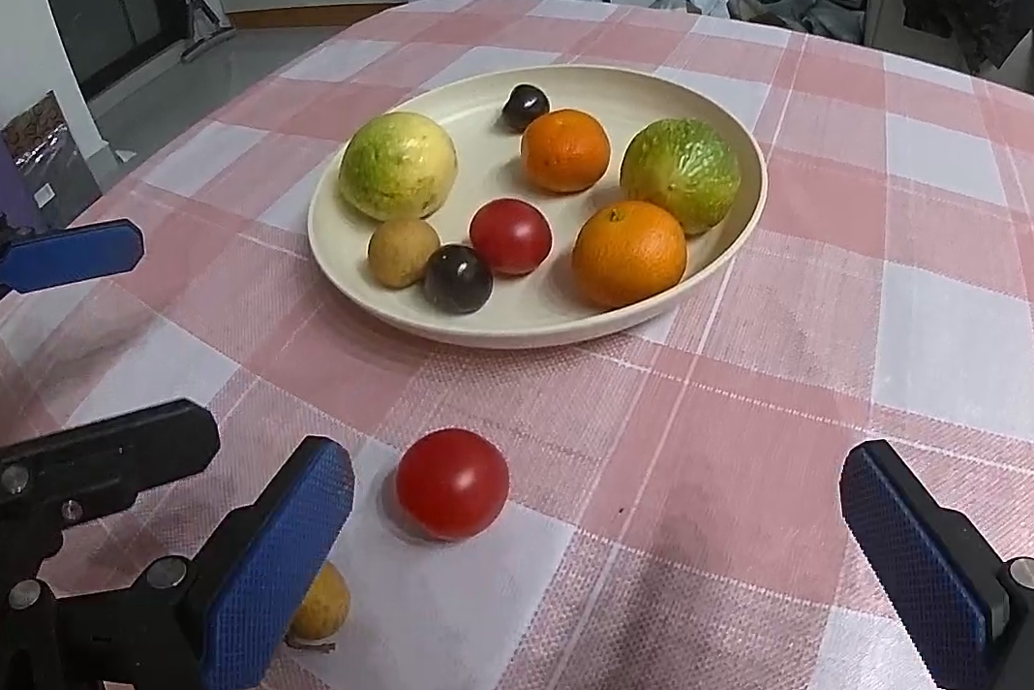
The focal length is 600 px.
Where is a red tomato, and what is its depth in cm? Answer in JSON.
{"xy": [453, 476], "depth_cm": 14.6}
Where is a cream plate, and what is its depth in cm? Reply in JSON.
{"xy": [335, 231], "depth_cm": 23.7}
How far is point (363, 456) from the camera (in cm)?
17.9
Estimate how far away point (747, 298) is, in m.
0.22
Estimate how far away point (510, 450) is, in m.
0.18
